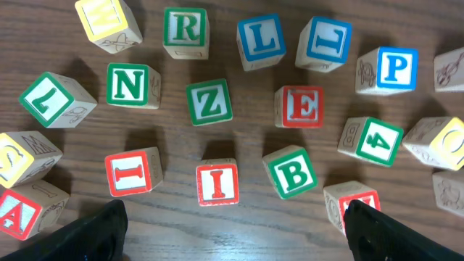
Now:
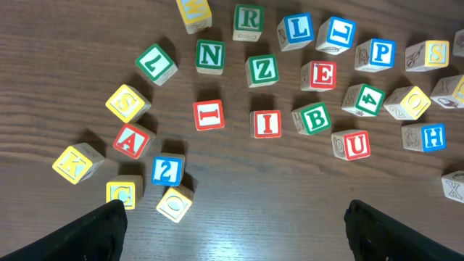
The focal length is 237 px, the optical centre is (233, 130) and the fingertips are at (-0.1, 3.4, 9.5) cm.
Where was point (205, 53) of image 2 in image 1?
[119, 83]
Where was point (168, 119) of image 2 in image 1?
[86, 173]
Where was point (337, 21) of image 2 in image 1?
[322, 24]
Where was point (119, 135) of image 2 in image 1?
[0, 206]
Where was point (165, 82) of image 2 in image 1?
[80, 122]
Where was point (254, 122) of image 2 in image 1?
[197, 181]
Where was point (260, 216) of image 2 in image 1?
out of view
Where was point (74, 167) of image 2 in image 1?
out of view
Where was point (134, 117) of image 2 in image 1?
[24, 178]
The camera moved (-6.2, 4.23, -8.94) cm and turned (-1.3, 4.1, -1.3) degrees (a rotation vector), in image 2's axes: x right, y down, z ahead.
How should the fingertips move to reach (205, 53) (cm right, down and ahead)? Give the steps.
Match in image 1: (119, 83)
Lens distortion: small
Corrected for the turn = (119, 83) rotated by (1.3, -4.1, 1.3) degrees = (98, 73)
Shift in x = 98 − 205 = -107 px
Pixels from centre = 98 − 233 = -135 px
Depth = (focal length × move right − pixels from centre × move ahead) / shift = (237 × (-6.2) − (-135) × (-8.94)) / (-107) = (-1469.4 − 1206.9) / (-107) = -2676.3 / (-107) = 25.0 cm
Right of the camera = (x − centre x) × depth / focal length = (205 − 233) × 25.0 / 237 = -3.0 cm
Down from the camera = (y − centre y) × depth / focal length = (53 − 130) × 25.0 / 237 = -8.1 cm
From the fingertips = (right, down, depth) − fingertips = (-3.0, -8.1, 25.0) − (-0.1, 3.4, 9.5) = (-2.9, -11.5, 15.5) cm
Between the fingers? no
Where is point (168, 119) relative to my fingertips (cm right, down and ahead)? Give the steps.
Match in image 1: (86, 173)
Lens distortion: small
Corrected for the turn = (86, 173) rotated by (1.3, -4.1, 1.3) degrees = (61, 166)
Shift in x = 61 − 168 = -107 px
Pixels from centre = 61 − 233 = -172 px
Depth = (focal length × move right − pixels from centre × move ahead) / shift = (237 × (-6.2) − (-172) × (-8.94)) / (-107) = (-1469.4 − 1537.68) / (-107) = -3007.08 / (-107) = 28.1 cm
Right of the camera = (x − centre x) × depth / focal length = (168 − 233) × 28.1 / 237 = -7.7 cm
Down from the camera = (y − centre y) × depth / focal length = (119 − 130) × 28.1 / 237 = -1.3 cm
From the fingertips = (right, down, depth) − fingertips = (-7.7, -1.3, 28.1) − (-0.1, 3.4, 9.5) = (-7.6, -4.7, 18.6) cm
Between the fingers? no
